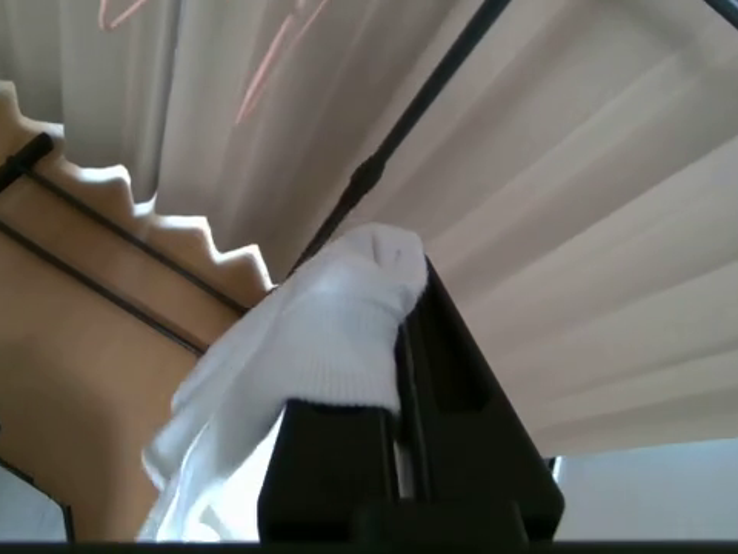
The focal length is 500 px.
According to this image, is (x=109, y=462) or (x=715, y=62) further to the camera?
(x=109, y=462)

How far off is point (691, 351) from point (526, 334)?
1.028 feet

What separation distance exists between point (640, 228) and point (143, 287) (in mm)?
1148

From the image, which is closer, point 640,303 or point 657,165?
point 657,165

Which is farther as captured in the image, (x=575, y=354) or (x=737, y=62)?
(x=575, y=354)

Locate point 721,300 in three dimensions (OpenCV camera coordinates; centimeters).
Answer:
(58.2, 4.0, 84.9)

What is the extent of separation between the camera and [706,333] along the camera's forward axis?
924 millimetres

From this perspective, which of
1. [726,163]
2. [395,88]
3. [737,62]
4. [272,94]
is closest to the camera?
[737,62]

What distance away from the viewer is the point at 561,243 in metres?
0.892

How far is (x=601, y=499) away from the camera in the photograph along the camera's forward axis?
52.02 inches

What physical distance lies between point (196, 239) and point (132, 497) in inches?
27.37

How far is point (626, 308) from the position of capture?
3.152 feet

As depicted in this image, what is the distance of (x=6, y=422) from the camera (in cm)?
105.5

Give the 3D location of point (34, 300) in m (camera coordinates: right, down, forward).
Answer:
(-0.822, 0.059, 1.176)

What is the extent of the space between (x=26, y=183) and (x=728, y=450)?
1.809 meters

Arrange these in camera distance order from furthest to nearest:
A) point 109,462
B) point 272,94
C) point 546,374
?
point 546,374 → point 109,462 → point 272,94

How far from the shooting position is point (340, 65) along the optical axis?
86.3 cm

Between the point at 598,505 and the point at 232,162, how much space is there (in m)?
1.257

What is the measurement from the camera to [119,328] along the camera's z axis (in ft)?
4.054

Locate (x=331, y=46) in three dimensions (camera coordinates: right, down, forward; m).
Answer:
(-0.062, -0.378, 0.818)

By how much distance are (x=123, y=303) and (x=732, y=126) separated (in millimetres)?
1274

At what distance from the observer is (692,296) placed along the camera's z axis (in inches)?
34.16

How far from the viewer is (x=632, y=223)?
804 millimetres
